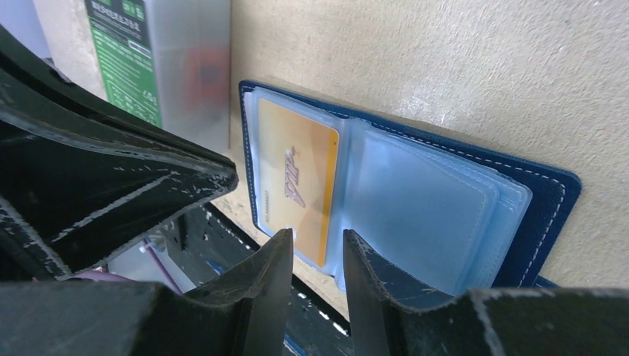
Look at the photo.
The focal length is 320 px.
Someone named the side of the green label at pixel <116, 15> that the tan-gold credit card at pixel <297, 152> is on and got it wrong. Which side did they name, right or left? Left.
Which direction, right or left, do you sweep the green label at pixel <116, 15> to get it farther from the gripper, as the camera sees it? Left.
